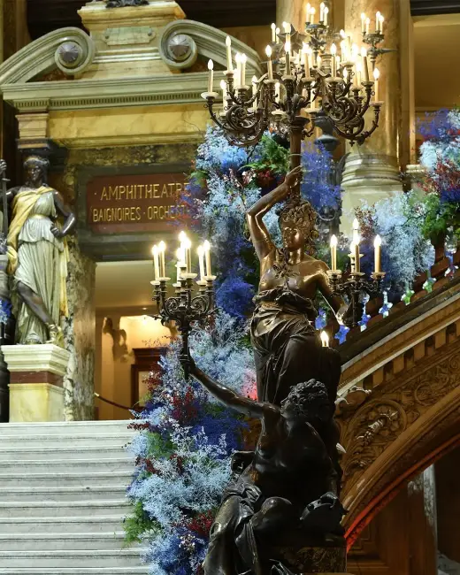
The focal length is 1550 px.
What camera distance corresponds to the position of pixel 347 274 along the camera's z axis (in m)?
13.5

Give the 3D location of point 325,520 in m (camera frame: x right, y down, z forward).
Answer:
(0.54, 1.31, 8.73)

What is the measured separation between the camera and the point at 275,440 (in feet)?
29.7

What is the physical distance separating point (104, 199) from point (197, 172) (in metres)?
4.72

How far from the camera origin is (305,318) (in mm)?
10570

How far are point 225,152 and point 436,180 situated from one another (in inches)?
81.0

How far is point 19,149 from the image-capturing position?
62.7ft

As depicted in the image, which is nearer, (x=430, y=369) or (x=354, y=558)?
(x=430, y=369)

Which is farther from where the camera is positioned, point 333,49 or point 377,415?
point 377,415

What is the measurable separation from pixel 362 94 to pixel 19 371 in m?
5.91

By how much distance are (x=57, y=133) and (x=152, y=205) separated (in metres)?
1.47

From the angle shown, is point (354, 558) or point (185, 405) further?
point (354, 558)

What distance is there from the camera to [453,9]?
67.8 ft

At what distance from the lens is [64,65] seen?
18.9 m

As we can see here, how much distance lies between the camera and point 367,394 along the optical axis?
12.9 metres

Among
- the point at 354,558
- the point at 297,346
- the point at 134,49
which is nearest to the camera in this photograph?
the point at 297,346

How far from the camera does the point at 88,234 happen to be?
19.2 metres

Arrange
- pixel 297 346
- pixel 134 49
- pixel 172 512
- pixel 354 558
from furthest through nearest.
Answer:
pixel 134 49 → pixel 354 558 → pixel 172 512 → pixel 297 346

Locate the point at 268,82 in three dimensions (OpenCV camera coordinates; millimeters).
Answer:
(277, -1475, 11148)

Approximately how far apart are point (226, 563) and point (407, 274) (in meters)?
5.88

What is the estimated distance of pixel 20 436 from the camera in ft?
50.6

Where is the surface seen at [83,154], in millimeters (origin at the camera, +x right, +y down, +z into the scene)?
(-1831, -1665, 19359)

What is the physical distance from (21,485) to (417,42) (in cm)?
1242
